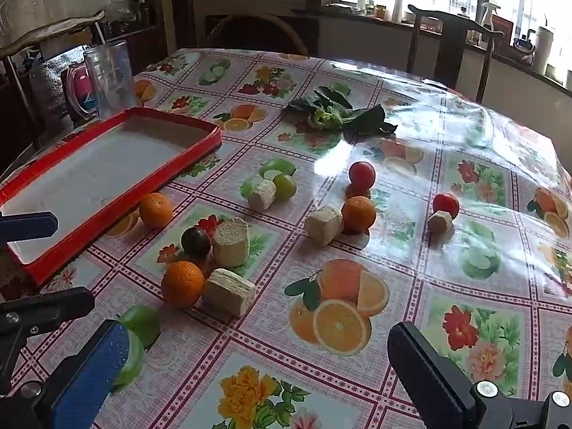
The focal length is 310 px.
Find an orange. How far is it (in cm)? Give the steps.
Position in the image: (181, 285)
Endpoints: (173, 306), (192, 263)
Span in pixels = √((192 − 173)² + (306 − 263)²) = 47 px
Physical span ≈ 3.7 cm
Depth = focal length × physical span ÷ span in pixels = 310 × 3.7 ÷ 47 = 24.4 cm
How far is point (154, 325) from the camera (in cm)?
23.0
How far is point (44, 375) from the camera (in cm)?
19.0
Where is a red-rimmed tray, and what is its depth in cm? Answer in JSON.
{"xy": [96, 177], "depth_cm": 37.9}
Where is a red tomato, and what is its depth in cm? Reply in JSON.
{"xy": [363, 173], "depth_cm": 33.0}
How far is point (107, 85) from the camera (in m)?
0.447
